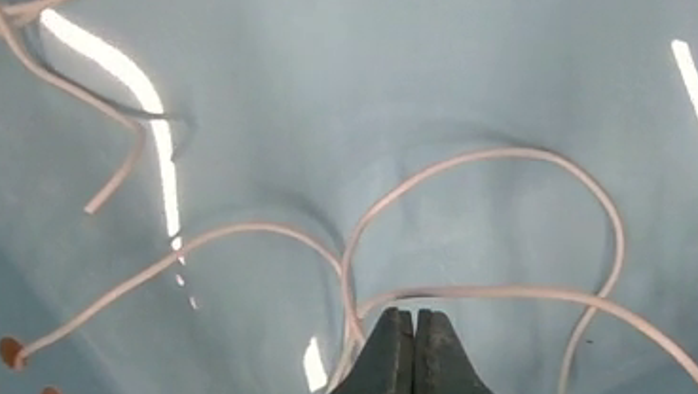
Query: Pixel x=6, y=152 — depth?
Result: 0.198 metres
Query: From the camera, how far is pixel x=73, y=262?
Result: 0.205 metres
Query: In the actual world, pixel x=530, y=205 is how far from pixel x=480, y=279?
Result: 0.022 metres
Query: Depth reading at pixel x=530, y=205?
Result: 0.191 metres
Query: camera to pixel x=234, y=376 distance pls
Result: 0.210 metres
